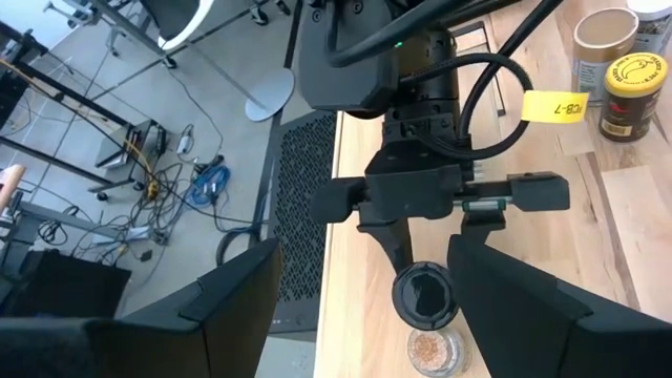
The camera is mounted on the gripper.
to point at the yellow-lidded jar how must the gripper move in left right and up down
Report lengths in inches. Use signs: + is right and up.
+11.6, +2.0
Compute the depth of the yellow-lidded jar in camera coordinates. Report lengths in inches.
13.6
